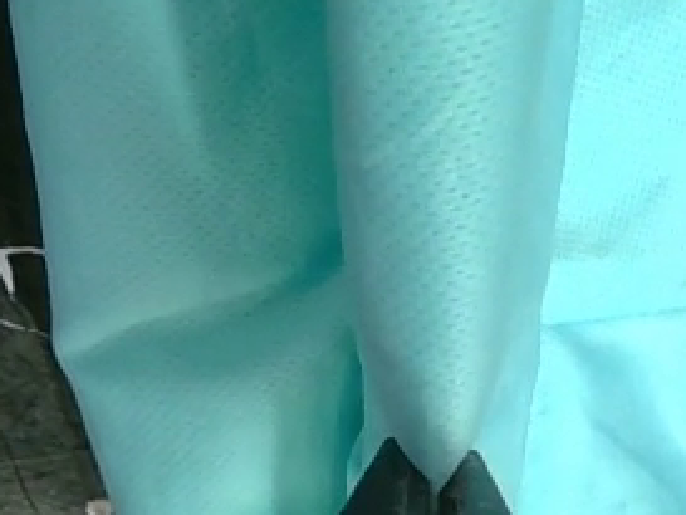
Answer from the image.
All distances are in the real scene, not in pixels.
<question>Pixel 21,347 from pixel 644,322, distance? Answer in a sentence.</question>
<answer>The direct distance between pixel 21,347 and pixel 644,322 works out to 13.2 centimeters.</answer>
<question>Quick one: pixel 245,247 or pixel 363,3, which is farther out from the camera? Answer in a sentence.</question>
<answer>Of pixel 363,3 and pixel 245,247, the more remote from the camera is pixel 245,247.</answer>
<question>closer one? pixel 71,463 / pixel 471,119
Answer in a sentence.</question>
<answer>Of the two, pixel 71,463 and pixel 471,119, the one nearest the camera is pixel 471,119.</answer>
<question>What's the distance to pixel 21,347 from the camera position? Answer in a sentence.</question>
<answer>The estimated depth of pixel 21,347 from the camera is 17.9 centimeters.</answer>
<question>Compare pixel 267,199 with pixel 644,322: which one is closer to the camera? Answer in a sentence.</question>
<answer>Of pixel 267,199 and pixel 644,322, the lower depth value goes to pixel 267,199.</answer>
